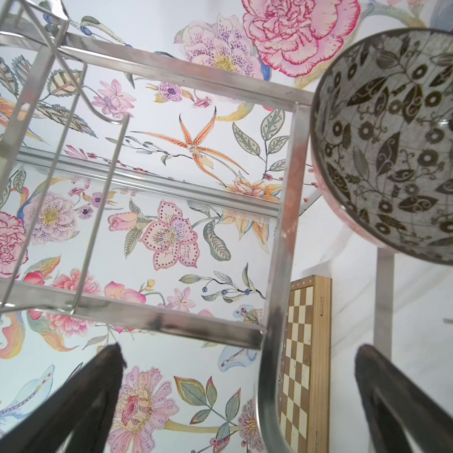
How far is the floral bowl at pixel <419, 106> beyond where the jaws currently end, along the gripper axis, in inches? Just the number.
4.5

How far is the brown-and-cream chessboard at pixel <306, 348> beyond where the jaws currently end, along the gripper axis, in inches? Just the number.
7.4

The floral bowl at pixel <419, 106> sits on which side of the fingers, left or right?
right

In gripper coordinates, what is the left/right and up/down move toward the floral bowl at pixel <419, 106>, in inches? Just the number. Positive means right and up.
[4.6, 2.9]

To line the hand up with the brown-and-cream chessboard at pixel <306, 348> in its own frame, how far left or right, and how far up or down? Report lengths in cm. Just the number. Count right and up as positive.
[9.9, -23.3]

